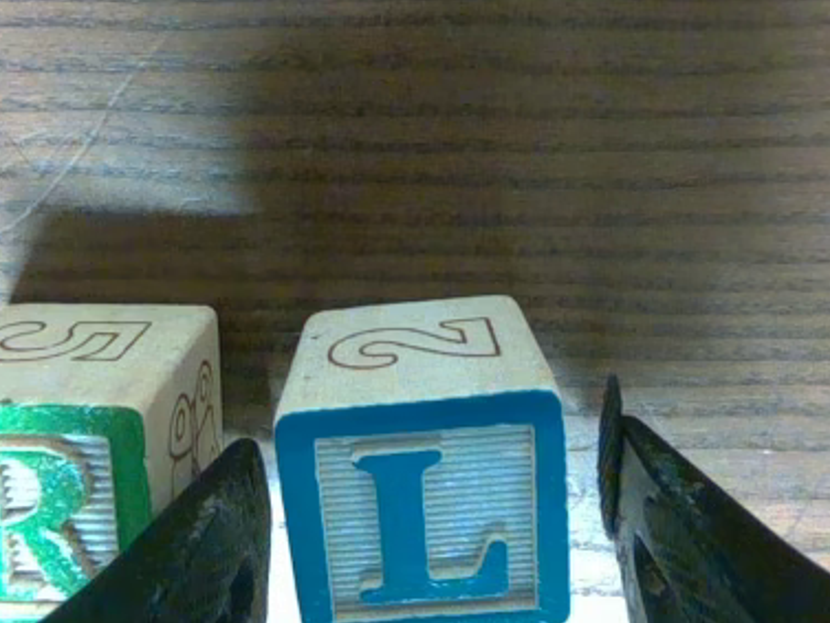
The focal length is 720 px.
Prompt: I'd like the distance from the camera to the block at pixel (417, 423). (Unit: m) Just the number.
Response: 0.073

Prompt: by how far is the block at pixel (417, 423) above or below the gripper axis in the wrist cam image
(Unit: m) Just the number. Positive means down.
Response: -0.023

